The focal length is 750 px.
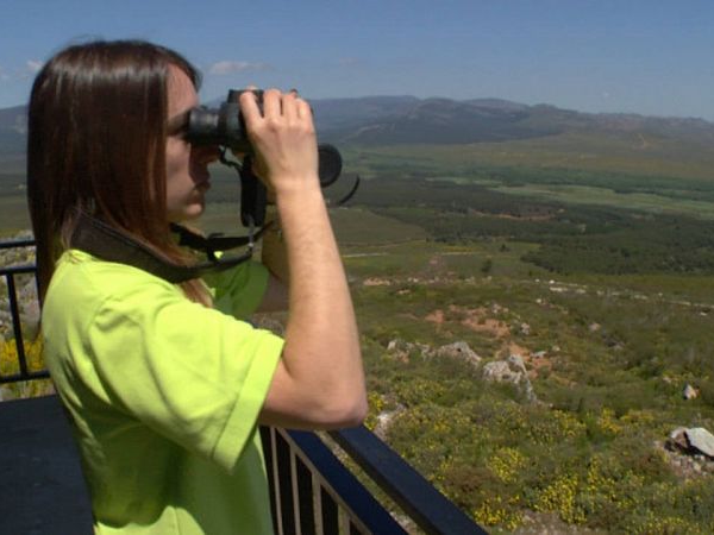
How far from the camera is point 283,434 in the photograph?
1742 mm

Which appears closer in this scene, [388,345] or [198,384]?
[198,384]

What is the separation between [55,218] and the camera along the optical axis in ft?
3.05

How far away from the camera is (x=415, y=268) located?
160 ft

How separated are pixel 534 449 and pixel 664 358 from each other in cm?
999

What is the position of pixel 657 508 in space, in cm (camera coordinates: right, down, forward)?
(309, 248, 765)

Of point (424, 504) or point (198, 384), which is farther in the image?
point (424, 504)

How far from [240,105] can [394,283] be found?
36.5m

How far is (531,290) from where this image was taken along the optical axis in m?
30.6

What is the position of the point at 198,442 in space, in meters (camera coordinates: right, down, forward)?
(-0.17, 0.18, 0.80)

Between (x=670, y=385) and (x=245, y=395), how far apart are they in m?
16.1

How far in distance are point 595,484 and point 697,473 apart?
194cm

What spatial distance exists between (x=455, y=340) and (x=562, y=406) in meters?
7.63

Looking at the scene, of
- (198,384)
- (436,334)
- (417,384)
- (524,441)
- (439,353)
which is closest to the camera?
(198,384)

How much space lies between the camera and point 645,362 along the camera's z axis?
1762 cm

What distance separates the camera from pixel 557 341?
20.0 m

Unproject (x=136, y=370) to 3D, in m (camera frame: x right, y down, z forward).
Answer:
(-0.23, 0.11, 0.79)

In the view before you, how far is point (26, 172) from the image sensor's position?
95 cm

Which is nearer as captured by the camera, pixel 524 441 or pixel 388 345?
pixel 524 441

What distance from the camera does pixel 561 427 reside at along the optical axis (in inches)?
400

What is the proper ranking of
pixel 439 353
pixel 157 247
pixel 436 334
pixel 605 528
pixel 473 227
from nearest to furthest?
pixel 157 247, pixel 605 528, pixel 439 353, pixel 436 334, pixel 473 227

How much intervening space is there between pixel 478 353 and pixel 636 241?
5494 cm

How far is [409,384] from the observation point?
11.9m
